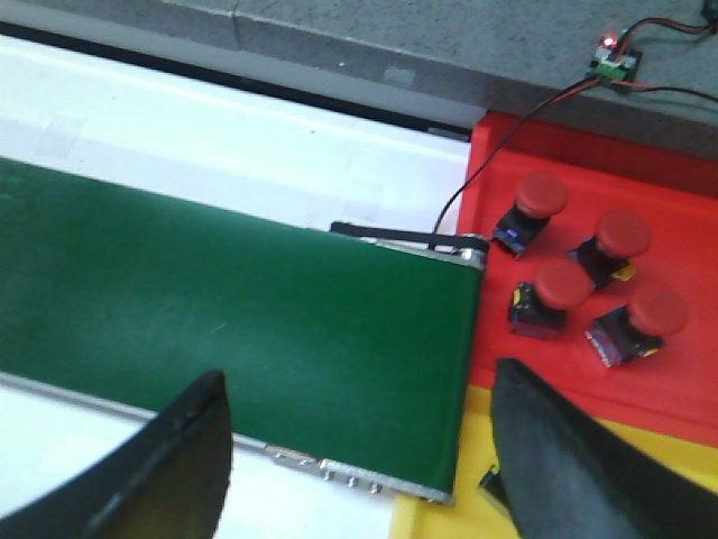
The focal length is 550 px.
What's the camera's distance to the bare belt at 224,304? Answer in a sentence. I'd estimate 360 mm.
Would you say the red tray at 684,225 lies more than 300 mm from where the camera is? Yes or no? yes
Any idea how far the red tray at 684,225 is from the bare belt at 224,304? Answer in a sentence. It's about 395 mm.
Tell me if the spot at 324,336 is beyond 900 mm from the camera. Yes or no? no
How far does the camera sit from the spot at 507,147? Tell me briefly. About 506 mm from the camera.
